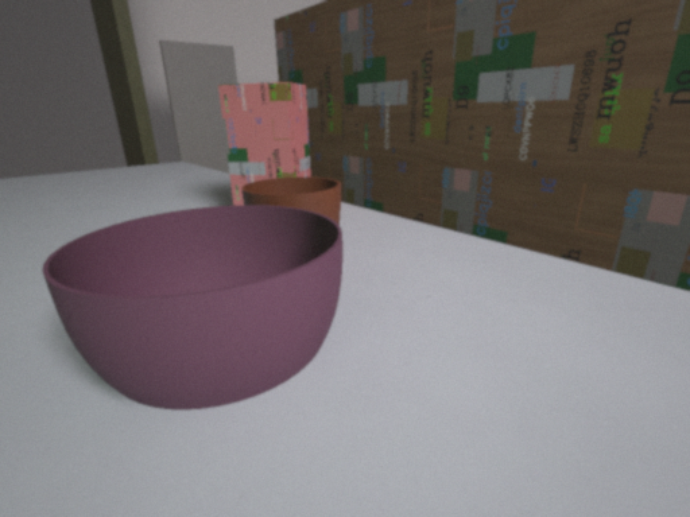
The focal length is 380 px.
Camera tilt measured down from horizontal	21 degrees
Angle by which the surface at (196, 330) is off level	88 degrees
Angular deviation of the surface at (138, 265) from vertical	8 degrees
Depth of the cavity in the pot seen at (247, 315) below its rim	6.0 centimetres
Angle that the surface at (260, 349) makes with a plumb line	9 degrees
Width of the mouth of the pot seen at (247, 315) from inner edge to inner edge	14.3 centimetres
